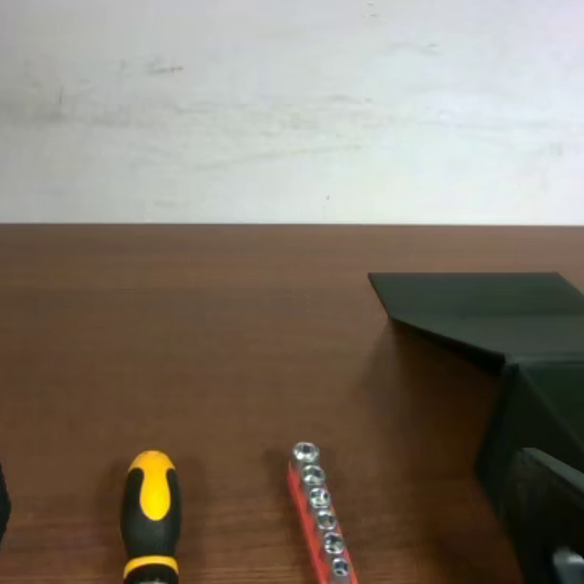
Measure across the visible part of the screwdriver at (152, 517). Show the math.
True span ~ 2.8 cm
Endpoints: (120, 517), (180, 517)
Span in the image = 180 - 120 = 60 px
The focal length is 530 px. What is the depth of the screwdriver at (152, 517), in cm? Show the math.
Distance = focal length * true span / span in the image = 530 * 2.8 / 60 = 24.7 cm
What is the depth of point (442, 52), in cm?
54.7
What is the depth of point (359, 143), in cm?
58.8
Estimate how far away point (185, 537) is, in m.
0.27
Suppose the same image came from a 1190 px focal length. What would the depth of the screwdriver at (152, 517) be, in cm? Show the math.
Distance = focal length * true span / span in the image = 1190 * 2.8 / 60 = 55.5 cm
